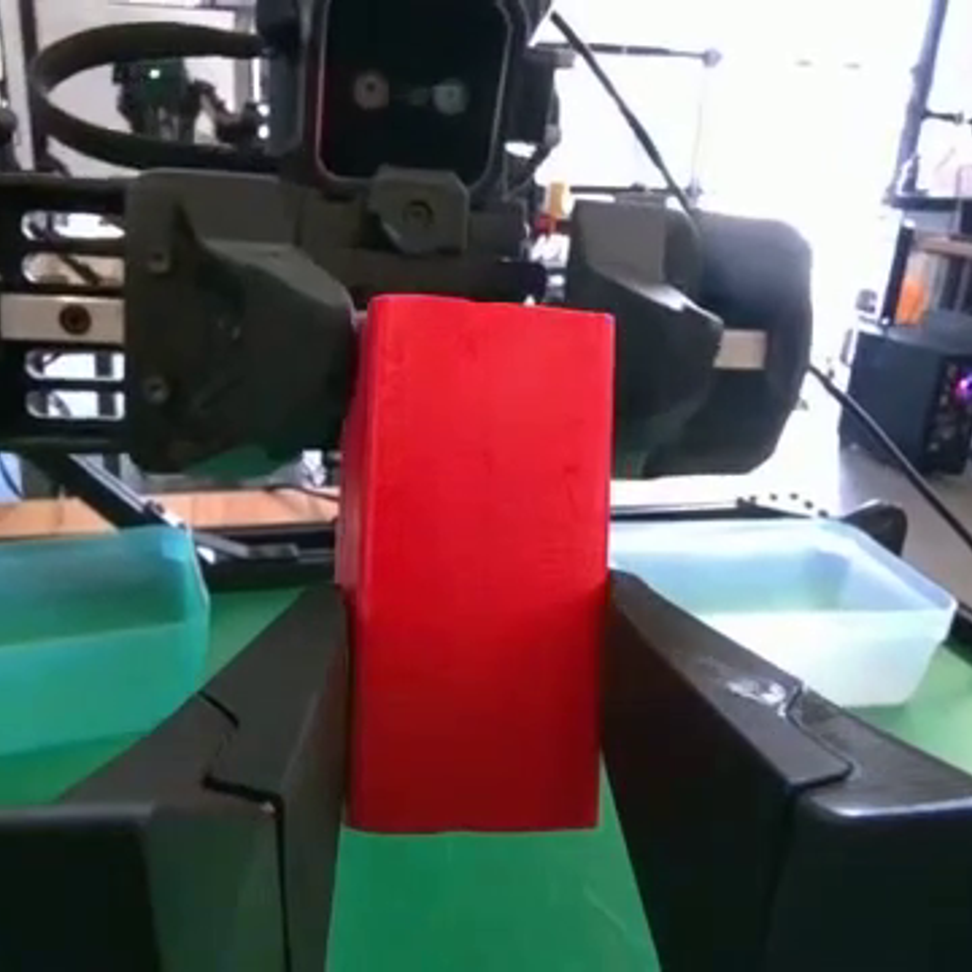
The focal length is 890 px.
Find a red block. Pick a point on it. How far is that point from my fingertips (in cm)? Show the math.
Where the fingertips would meet: at (491, 628), depth ~ 10.9 cm
Red block: at (473, 514), depth ~ 9.6 cm
Ahead = object depth - fingertip depth = 9.6 - 10.9 = -1.3 cm
Right of the fingertips ~ -0.3 cm
Down from the fingertips ~ -1.5 cm
Total distance = sqrt(ahead**2 + right**2 + down**2) = sqrt((-1.3)**2 + (-0.3)**2 + (-1.5)**2) = 2.0 cm
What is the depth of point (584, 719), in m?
0.10
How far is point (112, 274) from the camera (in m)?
0.18
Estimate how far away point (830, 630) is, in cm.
47.9
